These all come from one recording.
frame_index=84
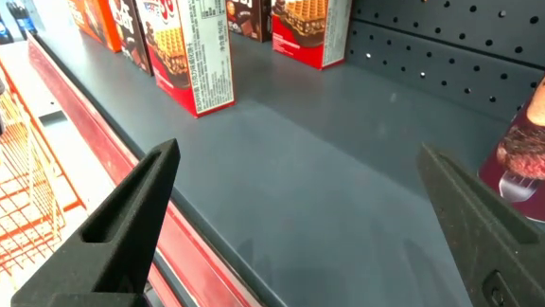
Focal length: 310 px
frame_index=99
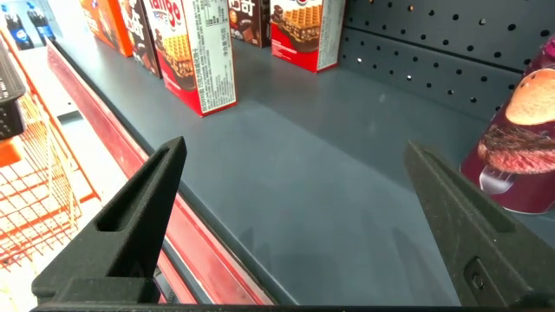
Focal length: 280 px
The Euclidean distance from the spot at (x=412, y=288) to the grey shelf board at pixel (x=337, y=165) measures 0.121 m.
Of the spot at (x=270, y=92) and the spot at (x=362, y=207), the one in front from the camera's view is the spot at (x=362, y=207).
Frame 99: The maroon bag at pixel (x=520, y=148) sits 0.218 m from the camera.
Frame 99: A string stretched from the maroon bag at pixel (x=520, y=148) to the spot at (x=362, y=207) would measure 0.128 m.
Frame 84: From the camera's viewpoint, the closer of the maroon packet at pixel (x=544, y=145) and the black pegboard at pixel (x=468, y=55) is the maroon packet.
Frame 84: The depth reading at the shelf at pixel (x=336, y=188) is 0.256 m.
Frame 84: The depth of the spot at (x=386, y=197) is 0.249 m.
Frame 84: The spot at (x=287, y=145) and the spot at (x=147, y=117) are 0.157 m apart.
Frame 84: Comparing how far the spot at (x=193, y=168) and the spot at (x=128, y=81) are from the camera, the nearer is the spot at (x=193, y=168).
